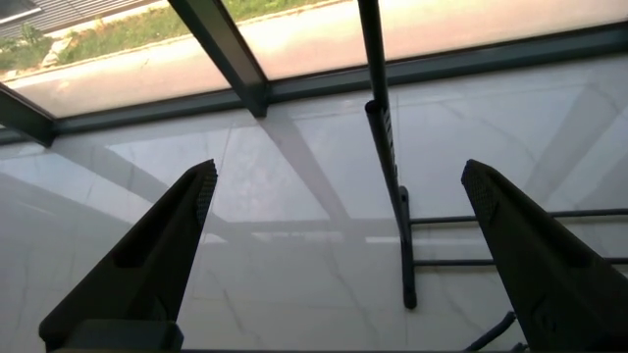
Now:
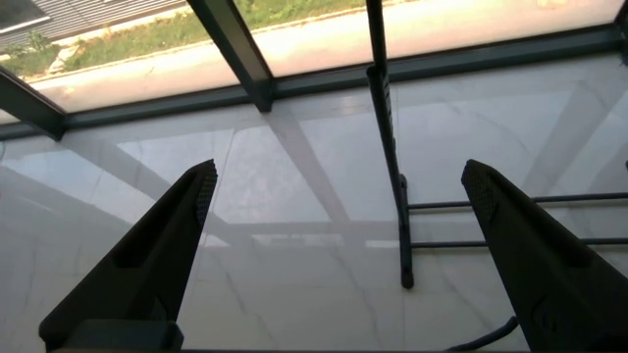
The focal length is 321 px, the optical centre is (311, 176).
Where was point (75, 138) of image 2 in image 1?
[65, 144]
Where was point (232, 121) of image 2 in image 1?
[226, 126]
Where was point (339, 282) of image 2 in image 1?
[338, 300]
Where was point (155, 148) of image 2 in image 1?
[147, 155]
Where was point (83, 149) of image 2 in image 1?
[74, 155]
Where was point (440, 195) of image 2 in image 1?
[442, 208]
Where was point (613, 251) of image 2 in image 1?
[623, 269]
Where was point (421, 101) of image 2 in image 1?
[423, 106]
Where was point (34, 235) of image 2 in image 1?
[28, 246]
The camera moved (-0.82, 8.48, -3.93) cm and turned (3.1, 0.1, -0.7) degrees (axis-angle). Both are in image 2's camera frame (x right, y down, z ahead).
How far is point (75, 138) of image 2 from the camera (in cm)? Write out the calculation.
Same point in image 1: (65, 144)
Lens distortion: small
Without the rotation = (65, 144) rotated by (-3.1, -0.1, 0.7) degrees = (65, 158)
Disparity in y = 158 - 138 = 20 px
Pixels from centre = 158 - 176 = -18 px
Depth = (focal length * move down - pixels from centre * move ahead) / disparity = (321 * 8.48 - (-18) * (-3.93)) / 20 = (2722.08 - 70.74) / 20 = 2651.34 / 20 = 132.6 cm
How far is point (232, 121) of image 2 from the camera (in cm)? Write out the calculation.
Same point in image 1: (226, 126)
Lens distortion: small
Without the rotation = (226, 126) rotated by (-3.1, -0.1, 0.7) degrees = (227, 143)
Disparity in y = 143 - 121 = 22 px
Pixels from centre = 143 - 176 = -33 px
Depth = (focal length * move down - pixels from centre * move ahead) / disparity = (321 * 8.48 - (-33) * (-3.93)) / 22 = (2722.08 - 129.69) / 22 = 2592.39 / 22 = 117.8 cm
